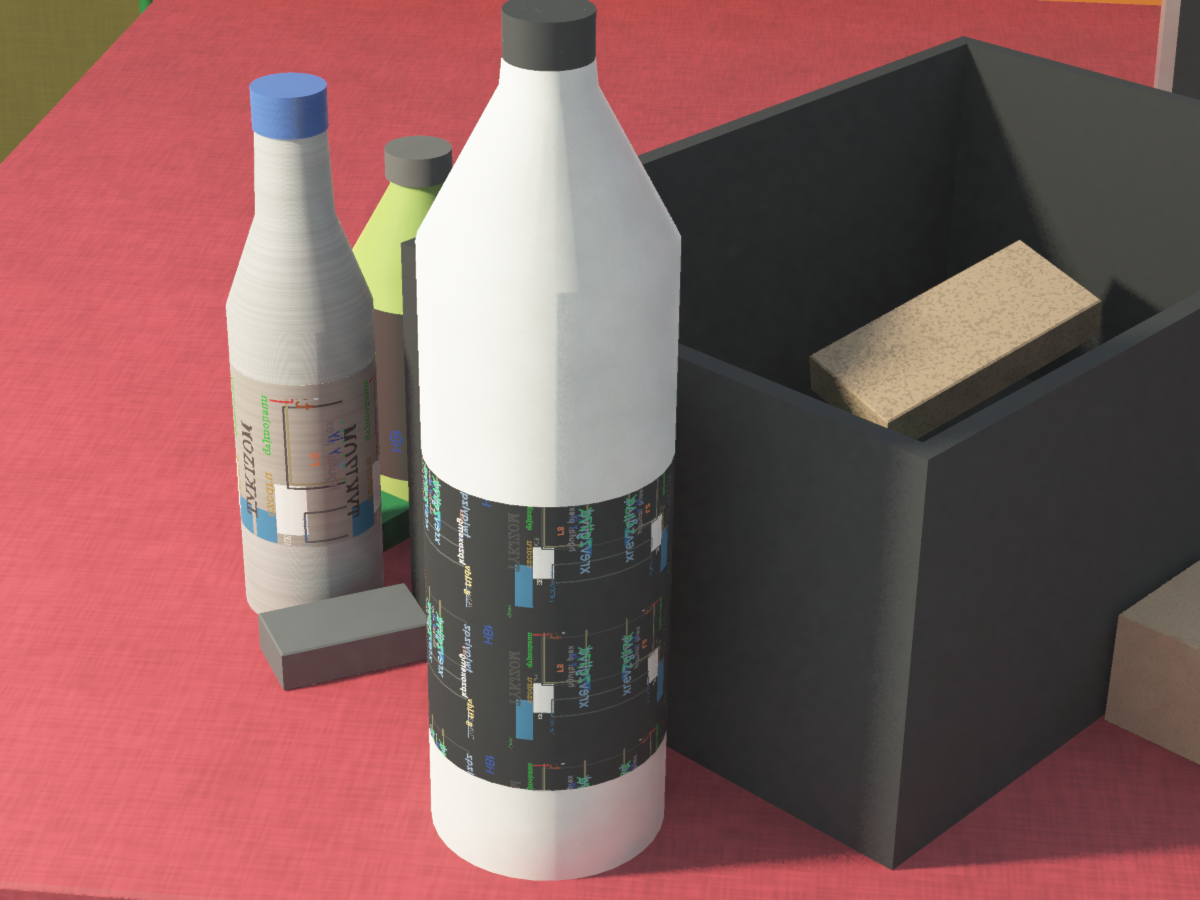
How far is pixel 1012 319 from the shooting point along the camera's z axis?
1.071 metres

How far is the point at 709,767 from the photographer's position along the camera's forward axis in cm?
90.1

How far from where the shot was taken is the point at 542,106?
0.731 metres

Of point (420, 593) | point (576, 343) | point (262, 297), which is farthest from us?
point (420, 593)

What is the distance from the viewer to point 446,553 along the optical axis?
0.795 metres

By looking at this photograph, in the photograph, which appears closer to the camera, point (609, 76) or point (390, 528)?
point (390, 528)

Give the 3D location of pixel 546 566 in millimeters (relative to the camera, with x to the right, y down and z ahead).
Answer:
(-18, 39, 778)

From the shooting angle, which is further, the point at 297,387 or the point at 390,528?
the point at 390,528

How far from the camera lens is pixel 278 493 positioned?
3.149 ft

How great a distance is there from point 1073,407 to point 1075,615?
9.8 cm

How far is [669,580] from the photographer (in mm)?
821

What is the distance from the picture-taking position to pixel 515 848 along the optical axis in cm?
83.5

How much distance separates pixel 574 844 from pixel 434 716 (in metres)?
0.068

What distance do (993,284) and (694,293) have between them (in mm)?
144

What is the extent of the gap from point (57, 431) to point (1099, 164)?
20.74 inches

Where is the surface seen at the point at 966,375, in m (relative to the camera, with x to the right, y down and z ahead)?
(0.165, -0.034, 1.048)

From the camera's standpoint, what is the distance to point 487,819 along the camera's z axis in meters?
0.834

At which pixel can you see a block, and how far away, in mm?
[343, 636], 950 mm
